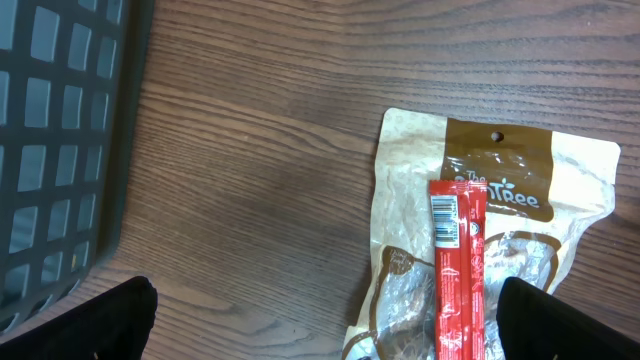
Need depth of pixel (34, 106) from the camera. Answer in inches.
around 6.8 inches
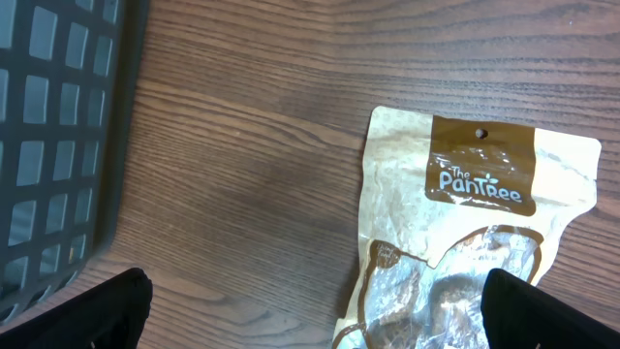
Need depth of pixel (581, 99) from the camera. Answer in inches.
around 8.4 inches
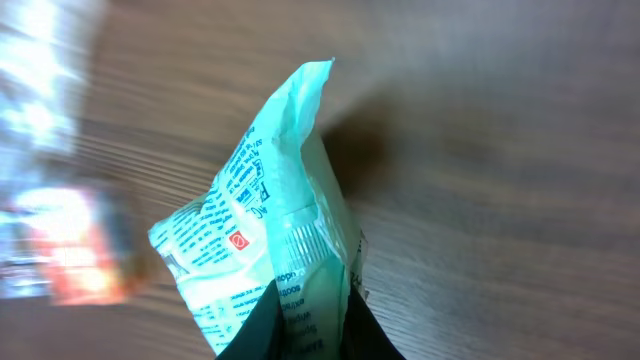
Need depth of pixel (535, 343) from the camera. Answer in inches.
around 5.7 inches
